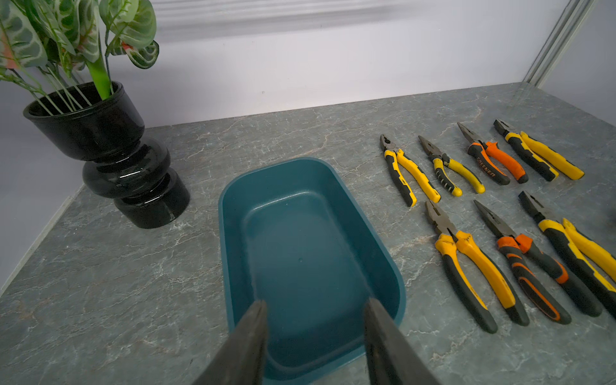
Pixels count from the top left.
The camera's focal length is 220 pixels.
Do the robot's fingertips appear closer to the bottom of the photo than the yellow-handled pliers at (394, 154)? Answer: Yes.
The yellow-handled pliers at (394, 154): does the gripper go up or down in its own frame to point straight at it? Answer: Down.
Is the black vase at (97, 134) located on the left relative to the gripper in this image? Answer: Yes.
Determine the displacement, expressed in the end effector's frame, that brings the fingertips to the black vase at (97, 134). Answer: Left by 9.6 in, up by 1.2 in, forward by 7.3 in.
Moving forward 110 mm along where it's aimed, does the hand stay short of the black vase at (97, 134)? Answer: Yes.
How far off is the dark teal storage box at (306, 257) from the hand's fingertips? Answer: Roughly 8.0 in.
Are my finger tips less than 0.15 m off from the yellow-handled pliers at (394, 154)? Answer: No.
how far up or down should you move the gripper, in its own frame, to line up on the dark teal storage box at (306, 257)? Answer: Down by 4.8 in.
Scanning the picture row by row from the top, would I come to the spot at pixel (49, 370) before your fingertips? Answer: No.
